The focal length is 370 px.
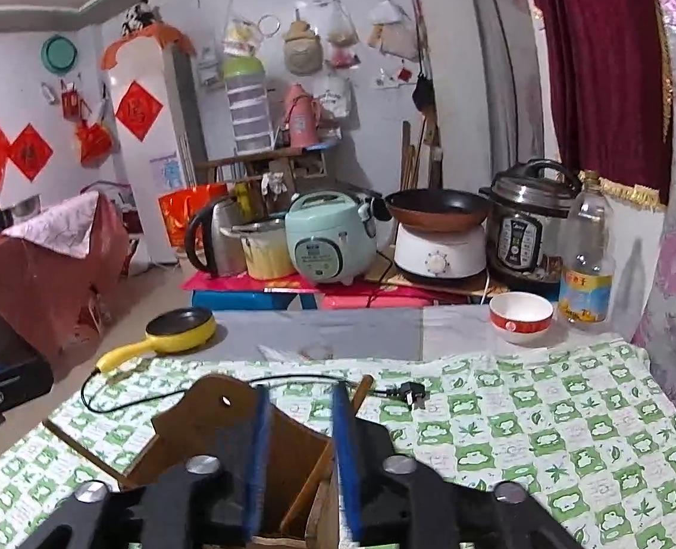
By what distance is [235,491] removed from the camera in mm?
70

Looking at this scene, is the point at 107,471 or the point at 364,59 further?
the point at 364,59

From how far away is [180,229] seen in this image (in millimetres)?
1968

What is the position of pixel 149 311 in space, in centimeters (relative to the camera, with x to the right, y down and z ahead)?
(-108.4, 20.5, 190.9)

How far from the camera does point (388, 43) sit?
1.927m

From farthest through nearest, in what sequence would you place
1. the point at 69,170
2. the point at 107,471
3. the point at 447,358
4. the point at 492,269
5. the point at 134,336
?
the point at 69,170, the point at 134,336, the point at 492,269, the point at 447,358, the point at 107,471

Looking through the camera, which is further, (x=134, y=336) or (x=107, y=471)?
(x=134, y=336)

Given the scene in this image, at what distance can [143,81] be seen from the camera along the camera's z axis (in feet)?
6.372

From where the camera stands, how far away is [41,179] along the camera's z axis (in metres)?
1.957

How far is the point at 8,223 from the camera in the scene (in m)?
1.112

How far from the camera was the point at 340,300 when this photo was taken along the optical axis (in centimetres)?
85.7

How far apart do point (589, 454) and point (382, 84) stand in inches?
88.51

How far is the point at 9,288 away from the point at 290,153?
5.118 feet

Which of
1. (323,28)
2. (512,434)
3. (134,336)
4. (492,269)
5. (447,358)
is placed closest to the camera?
(512,434)

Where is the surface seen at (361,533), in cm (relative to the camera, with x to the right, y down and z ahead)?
(0.6, 5.5, 6.4)

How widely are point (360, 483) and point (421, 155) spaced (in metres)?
2.291

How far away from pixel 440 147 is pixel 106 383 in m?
2.069

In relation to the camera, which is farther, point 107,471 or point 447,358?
point 447,358

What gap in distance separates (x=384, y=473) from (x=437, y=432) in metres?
0.369

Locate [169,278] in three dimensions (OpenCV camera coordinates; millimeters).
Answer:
(-1174, 12, 2380)

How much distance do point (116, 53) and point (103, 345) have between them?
6.538ft

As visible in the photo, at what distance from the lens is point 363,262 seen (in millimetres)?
875

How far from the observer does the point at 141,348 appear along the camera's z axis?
2.017ft
